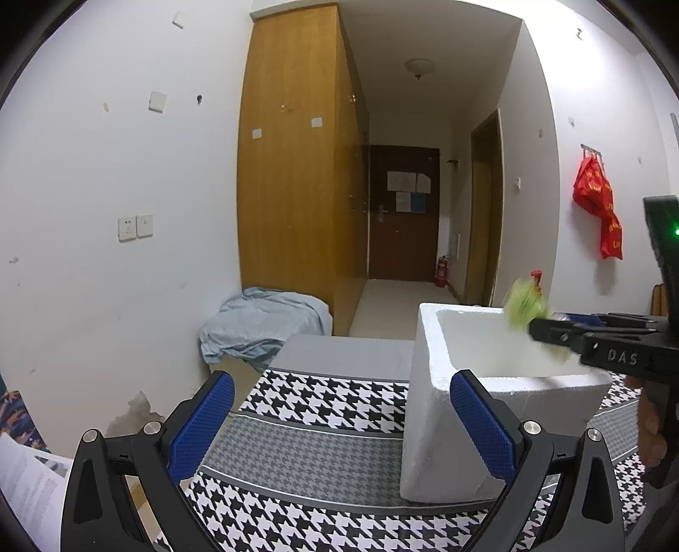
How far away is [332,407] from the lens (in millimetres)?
362

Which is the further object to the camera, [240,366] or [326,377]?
[240,366]

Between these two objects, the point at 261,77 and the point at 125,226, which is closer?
the point at 125,226

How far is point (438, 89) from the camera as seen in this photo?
7.020ft

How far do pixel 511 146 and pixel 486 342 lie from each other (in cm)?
201.6

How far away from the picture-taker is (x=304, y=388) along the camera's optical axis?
406 mm

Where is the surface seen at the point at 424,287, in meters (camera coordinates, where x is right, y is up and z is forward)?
(1.180, 0.116, 3.621)

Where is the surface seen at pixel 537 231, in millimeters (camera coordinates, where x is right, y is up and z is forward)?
(1235, 406, 1279)

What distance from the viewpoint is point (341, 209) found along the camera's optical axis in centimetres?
160.7

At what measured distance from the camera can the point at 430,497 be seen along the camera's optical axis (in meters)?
0.191

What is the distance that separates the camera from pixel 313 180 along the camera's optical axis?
1.305 metres

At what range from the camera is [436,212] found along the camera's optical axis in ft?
11.648

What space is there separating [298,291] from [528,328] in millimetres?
1403

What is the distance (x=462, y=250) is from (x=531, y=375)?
3.012 m

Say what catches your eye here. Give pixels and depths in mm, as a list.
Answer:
- desk (318,445): 289 mm

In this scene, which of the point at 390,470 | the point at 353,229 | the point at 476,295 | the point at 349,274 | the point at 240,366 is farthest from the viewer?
the point at 476,295

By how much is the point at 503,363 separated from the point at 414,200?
368.8 centimetres

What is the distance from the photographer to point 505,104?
4.437ft
